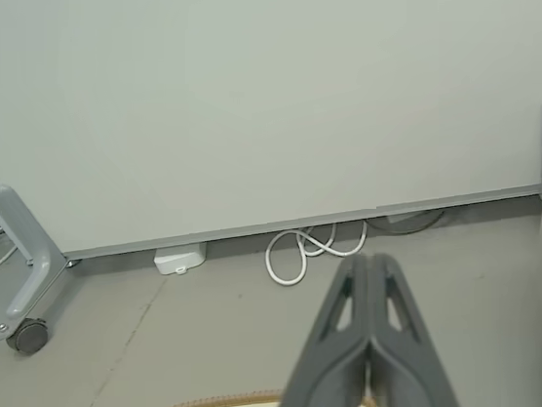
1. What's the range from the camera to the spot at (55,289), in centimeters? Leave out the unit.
106.6
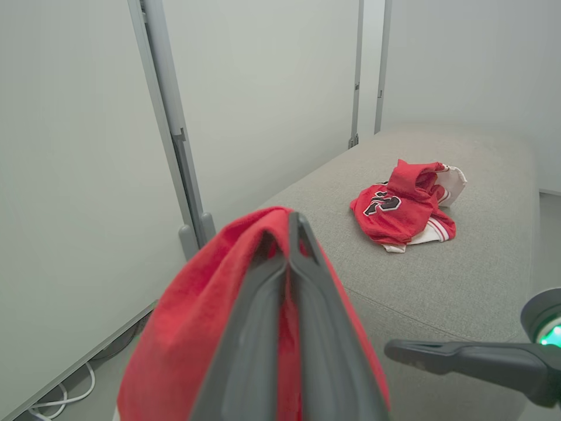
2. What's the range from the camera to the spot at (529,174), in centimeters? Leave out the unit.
73.0
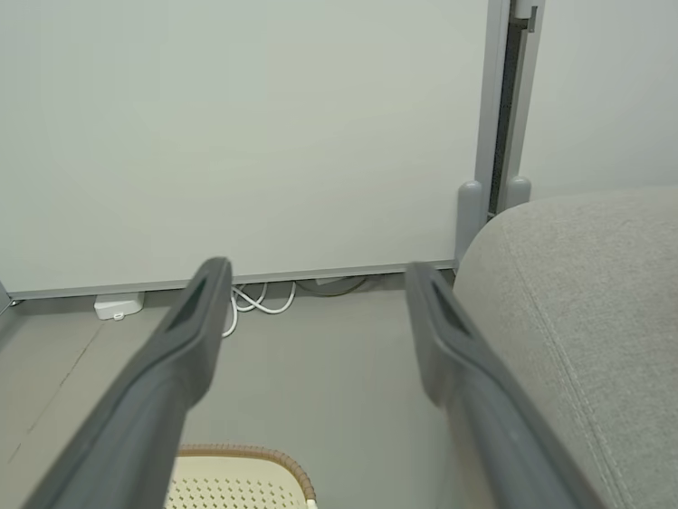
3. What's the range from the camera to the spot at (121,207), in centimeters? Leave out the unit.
78.3
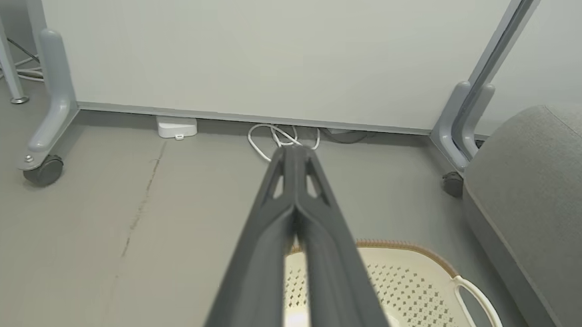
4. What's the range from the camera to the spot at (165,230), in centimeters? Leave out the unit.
62.9
